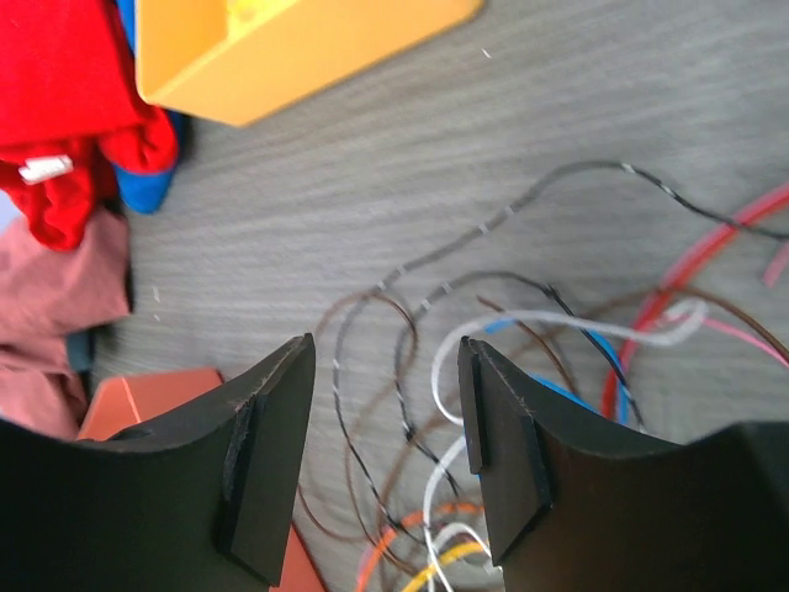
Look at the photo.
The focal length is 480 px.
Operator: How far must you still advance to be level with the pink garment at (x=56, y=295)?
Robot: 14.9 centimeters
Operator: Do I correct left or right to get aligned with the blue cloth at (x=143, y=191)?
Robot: left
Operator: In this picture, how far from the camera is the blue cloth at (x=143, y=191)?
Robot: 34.8 centimeters
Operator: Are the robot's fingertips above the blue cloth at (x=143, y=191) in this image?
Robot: no
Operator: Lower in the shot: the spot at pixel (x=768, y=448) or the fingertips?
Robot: the spot at pixel (x=768, y=448)
